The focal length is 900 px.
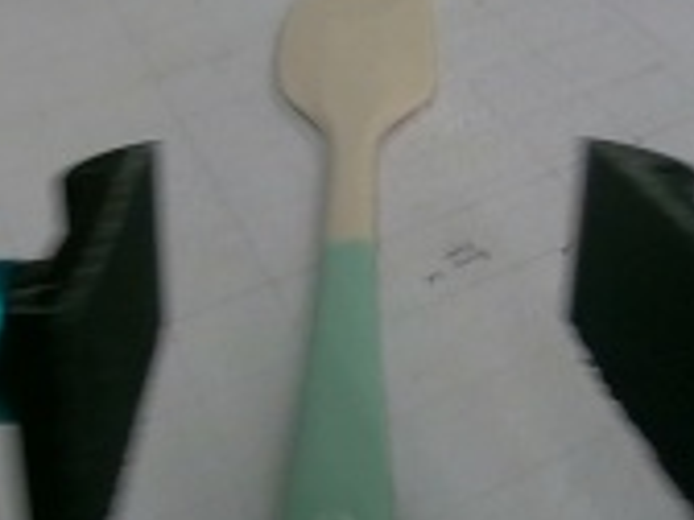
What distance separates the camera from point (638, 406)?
0.096m

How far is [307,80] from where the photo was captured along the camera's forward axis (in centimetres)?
23.4

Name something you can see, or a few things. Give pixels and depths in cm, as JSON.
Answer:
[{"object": "handle", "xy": [340, 365], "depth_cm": 17.6}]

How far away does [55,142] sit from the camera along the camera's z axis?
0.219m

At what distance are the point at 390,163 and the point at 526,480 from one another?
0.083 meters

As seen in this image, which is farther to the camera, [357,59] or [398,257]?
[357,59]

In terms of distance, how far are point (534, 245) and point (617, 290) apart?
10.1cm

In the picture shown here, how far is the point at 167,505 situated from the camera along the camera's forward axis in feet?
0.523

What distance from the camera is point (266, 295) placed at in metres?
0.189

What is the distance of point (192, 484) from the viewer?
0.531 feet

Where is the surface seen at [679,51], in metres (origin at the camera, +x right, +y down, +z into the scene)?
(0.088, -0.056, 0.241)

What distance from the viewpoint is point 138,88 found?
23.3cm

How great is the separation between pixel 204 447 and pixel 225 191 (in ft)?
0.213

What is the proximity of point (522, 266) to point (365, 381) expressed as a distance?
4.5 cm

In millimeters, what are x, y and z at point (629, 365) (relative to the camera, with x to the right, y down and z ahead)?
(29, 11, 97)

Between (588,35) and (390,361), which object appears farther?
(588,35)

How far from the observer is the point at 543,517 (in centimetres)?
15.9

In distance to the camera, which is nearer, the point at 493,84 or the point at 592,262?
the point at 592,262
